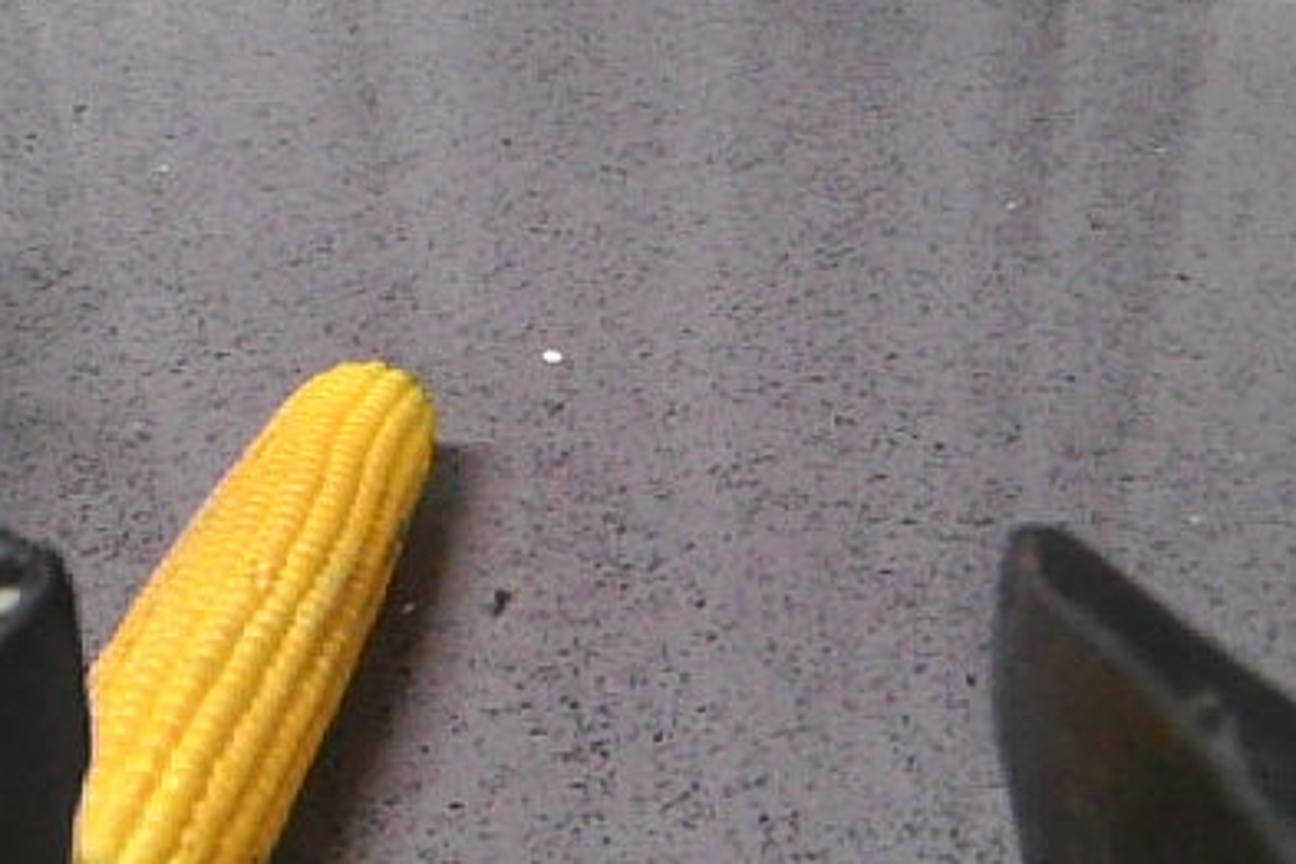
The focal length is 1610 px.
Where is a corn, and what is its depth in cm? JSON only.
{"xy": [225, 671], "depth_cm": 32.6}
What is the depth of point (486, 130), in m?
0.591
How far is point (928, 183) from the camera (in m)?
0.545
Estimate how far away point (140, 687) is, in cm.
31.9
